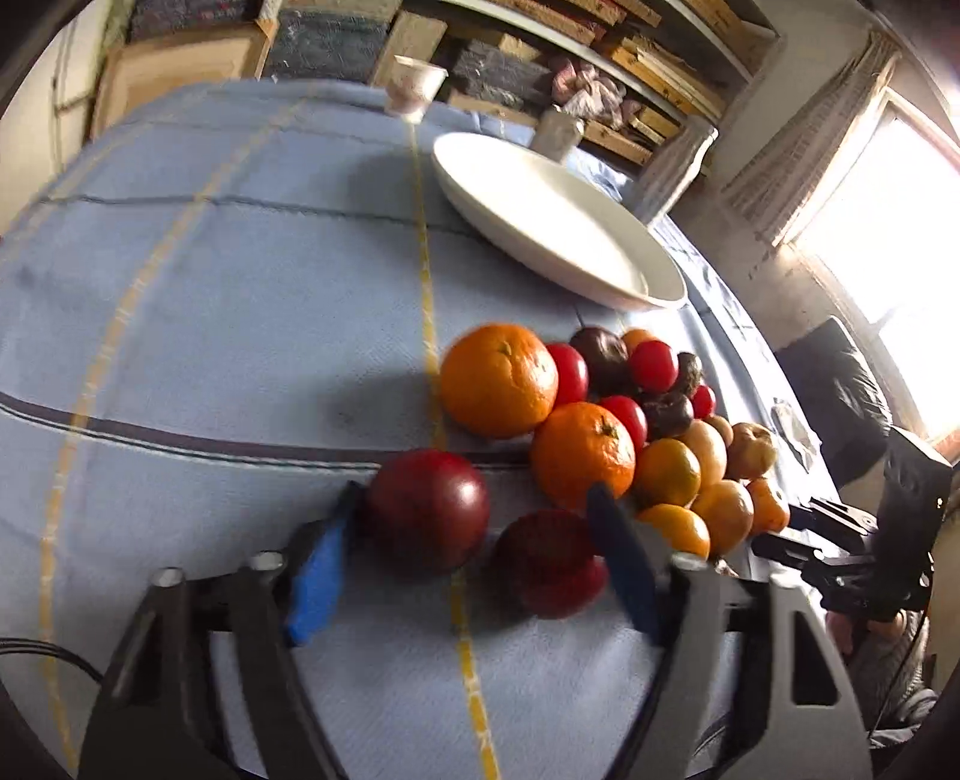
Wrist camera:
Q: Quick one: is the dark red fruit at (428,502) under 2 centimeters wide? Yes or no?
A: no
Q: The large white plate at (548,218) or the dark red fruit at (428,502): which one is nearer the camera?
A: dark red fruit
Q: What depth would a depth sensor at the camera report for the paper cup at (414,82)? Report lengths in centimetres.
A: 33.0
